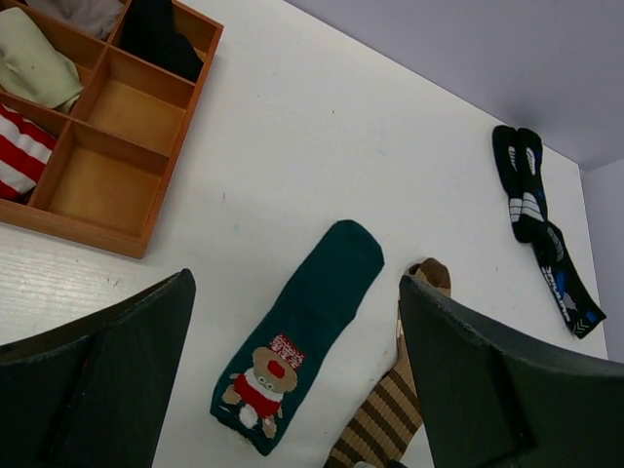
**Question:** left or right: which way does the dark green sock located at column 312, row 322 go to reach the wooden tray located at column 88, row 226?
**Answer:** left

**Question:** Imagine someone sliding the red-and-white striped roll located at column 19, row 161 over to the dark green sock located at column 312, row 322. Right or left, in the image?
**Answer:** right

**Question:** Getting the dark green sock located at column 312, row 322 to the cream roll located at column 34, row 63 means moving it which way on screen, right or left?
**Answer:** left

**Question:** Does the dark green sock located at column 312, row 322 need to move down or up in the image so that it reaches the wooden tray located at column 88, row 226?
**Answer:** up

